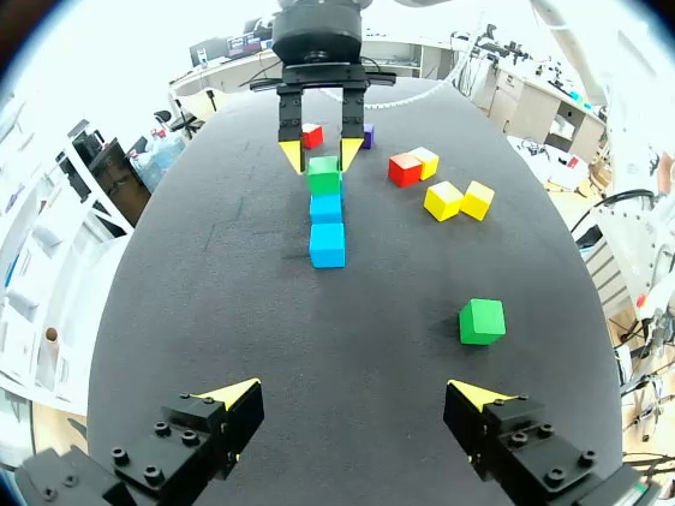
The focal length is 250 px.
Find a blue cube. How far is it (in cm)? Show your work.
Pixel: (326, 238)
Edges: (327, 224), (327, 267)
Apparent span = 267 - 224 = 43 px
True span ≈ 4.1 cm
Distance = focal length × true span / apparent span = 250 × 4.1 / 43 = 23.8 cm
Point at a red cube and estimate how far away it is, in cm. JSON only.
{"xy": [404, 166], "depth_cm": 27.2}
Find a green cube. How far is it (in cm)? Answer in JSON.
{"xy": [323, 172], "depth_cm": 22.3}
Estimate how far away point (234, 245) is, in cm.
25.9
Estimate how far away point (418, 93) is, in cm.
47.7
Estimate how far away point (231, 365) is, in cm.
20.0
